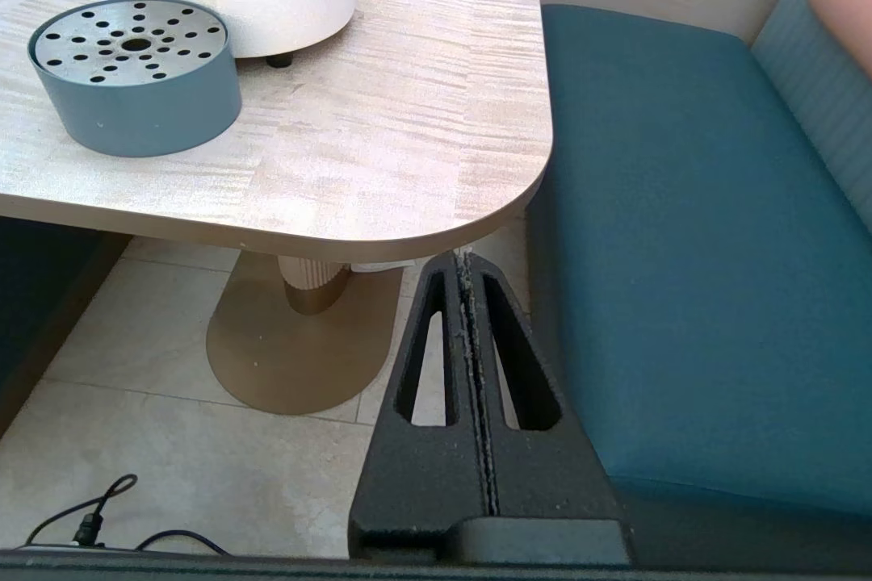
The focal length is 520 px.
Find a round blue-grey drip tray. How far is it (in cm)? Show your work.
Pixel: (131, 59)
Edge pixels: (49, 94), (232, 58)
Apparent size = √((232 - 49)² + (94 - 58)²) = 187 px
Actual size ≈ 11.2 cm
Distance = focal length × actual size / apparent size = 520 × 11.2 / 187 = 31.1 cm
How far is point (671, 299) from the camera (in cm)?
70.0
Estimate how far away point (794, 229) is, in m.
0.802
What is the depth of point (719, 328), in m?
0.674
